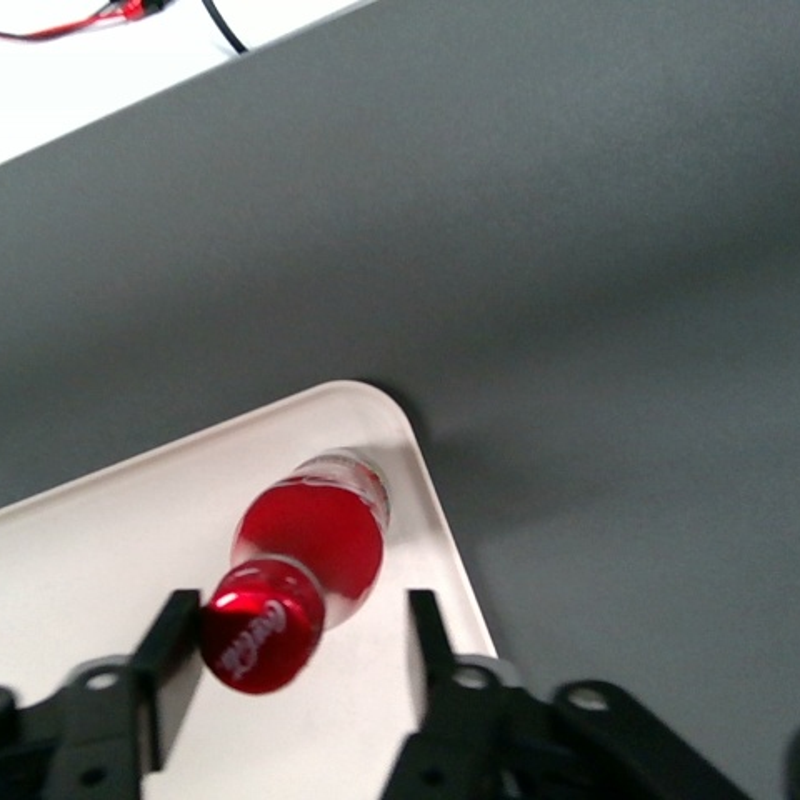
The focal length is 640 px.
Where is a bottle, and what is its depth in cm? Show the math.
Position in the image: (307, 545)
Opposite edges: (234, 541), (361, 604)
Size in the image = √((361 − 234)² + (604 − 541)²) = 142 px
Physical size ≈ 4.2 cm
Depth = focal length × physical size / size in the image = 640 × 4.2 / 142 = 18.9 cm
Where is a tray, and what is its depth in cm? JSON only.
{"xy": [49, 584], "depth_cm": 33.5}
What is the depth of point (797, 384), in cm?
30.5
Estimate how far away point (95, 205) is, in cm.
33.4
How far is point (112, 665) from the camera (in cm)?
11.2
